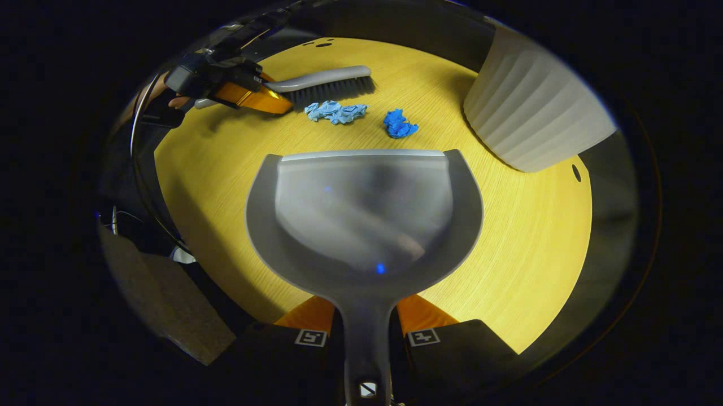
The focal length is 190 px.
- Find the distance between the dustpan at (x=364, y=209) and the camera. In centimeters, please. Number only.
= 17.0
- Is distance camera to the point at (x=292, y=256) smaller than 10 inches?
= yes
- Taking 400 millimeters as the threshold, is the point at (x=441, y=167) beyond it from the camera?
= no
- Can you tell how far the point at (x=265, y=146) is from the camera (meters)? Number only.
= 0.214
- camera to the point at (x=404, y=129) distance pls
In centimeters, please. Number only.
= 19.7
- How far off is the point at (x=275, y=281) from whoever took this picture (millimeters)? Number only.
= 172
